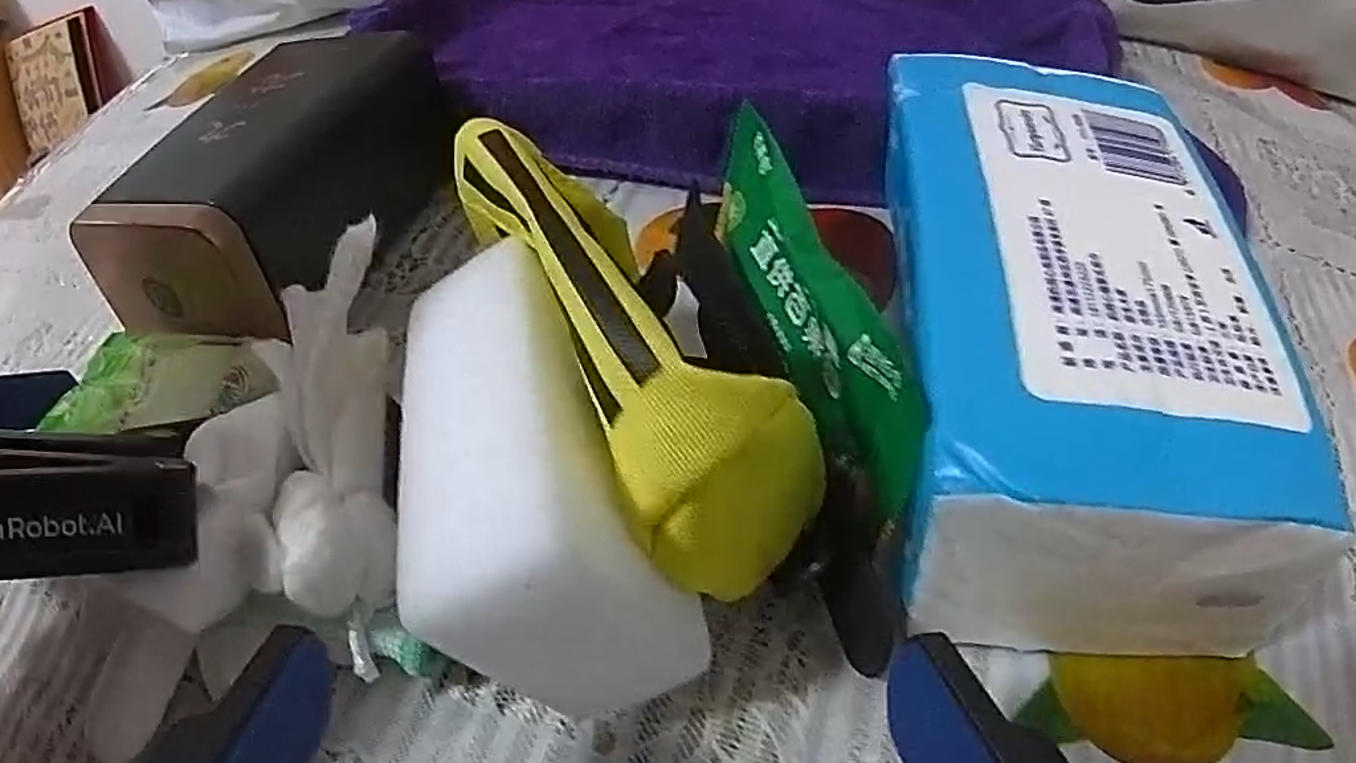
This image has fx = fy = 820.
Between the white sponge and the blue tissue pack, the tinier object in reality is the white sponge.
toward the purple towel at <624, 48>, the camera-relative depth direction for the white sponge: farther
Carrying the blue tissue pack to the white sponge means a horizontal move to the left in the frame.
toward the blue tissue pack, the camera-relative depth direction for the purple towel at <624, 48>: closer
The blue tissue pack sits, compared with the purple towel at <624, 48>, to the right in the photo.
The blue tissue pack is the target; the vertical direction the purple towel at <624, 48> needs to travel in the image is down.
